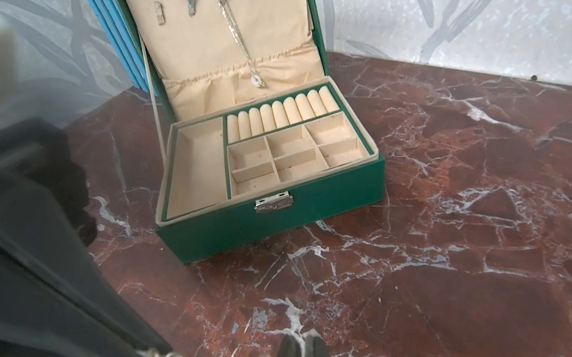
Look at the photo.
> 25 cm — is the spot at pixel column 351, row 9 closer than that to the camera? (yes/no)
No.
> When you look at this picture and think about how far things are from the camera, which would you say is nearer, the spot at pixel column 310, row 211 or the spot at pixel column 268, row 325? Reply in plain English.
Comparing how far the spot at pixel column 310, row 211 and the spot at pixel column 268, row 325 are from the camera, the nearer is the spot at pixel column 268, row 325.
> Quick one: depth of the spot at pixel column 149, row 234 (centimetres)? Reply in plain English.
The spot at pixel column 149, row 234 lies at roughly 35.6 cm from the camera.
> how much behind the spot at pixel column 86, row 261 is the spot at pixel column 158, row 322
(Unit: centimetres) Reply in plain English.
The camera's distance to the spot at pixel column 158, row 322 is greater than its distance to the spot at pixel column 86, row 261 by 16.9 cm.
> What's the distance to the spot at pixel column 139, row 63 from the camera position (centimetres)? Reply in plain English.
From the lens, the spot at pixel column 139, row 63 is about 57.3 cm away.
